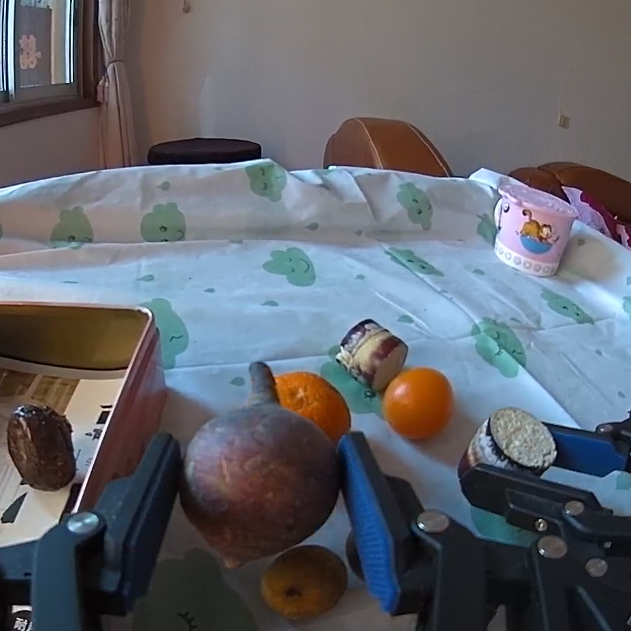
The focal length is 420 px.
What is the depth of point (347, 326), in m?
0.277
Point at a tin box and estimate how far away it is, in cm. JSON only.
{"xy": [135, 362], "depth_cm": 16.6}
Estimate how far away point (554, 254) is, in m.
0.377
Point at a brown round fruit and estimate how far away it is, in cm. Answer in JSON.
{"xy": [261, 478], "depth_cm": 9.6}
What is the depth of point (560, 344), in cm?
27.5
